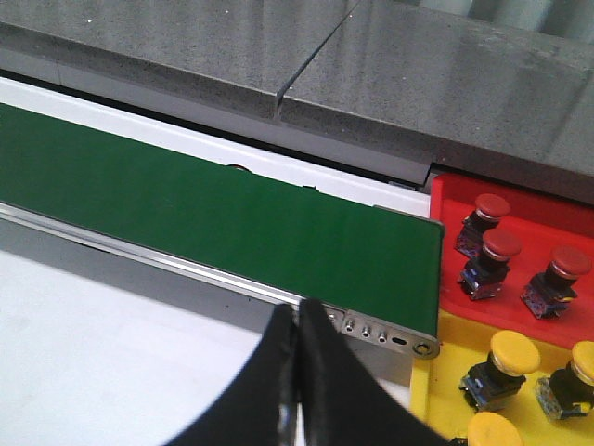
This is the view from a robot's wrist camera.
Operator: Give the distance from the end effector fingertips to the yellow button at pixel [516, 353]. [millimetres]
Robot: 309 mm
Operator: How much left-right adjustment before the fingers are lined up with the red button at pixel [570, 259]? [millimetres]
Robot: 267 mm to the right
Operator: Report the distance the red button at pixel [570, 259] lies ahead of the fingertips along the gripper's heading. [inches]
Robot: 12.4 in
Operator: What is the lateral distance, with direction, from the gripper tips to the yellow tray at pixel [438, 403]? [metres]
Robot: 0.122 m to the right
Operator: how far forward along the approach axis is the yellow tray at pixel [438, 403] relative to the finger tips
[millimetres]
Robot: 223 mm
